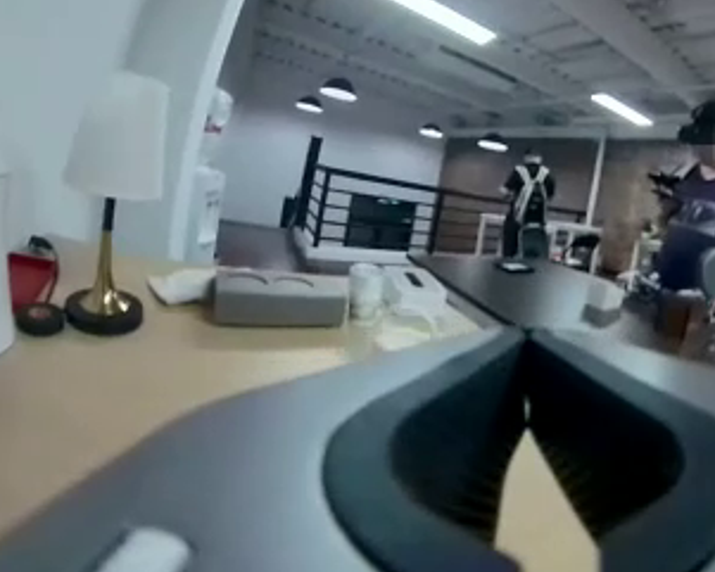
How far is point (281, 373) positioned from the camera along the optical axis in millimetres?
592

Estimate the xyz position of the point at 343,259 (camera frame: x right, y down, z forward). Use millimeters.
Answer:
(-152, -268, 3984)

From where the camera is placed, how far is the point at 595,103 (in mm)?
3368

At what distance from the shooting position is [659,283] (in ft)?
3.160

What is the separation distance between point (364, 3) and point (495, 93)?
86.42 inches

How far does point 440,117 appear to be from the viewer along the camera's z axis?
15.311ft

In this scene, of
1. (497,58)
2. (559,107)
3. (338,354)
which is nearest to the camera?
(338,354)

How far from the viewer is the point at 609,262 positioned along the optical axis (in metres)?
3.986

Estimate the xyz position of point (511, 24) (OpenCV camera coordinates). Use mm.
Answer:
(1365, -2580, 2681)

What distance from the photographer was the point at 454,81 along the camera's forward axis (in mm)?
4141

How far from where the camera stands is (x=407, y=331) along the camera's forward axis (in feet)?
2.604

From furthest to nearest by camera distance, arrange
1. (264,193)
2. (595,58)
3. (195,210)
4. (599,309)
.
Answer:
(264,193) → (595,58) → (195,210) → (599,309)

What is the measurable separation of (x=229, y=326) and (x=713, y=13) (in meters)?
3.539

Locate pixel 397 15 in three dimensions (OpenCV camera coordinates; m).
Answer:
(0.203, -2.800, 3.135)

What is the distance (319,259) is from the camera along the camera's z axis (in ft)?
12.675

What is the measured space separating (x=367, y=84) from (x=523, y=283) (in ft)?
14.507

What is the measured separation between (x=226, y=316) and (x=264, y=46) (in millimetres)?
5153

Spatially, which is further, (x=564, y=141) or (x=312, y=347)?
(x=564, y=141)

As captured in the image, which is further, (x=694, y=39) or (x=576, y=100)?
(x=576, y=100)

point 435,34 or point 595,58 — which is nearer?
point 595,58

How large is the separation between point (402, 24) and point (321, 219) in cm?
232.2

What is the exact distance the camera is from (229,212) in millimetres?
5282

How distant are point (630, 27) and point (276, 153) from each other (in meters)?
4.707
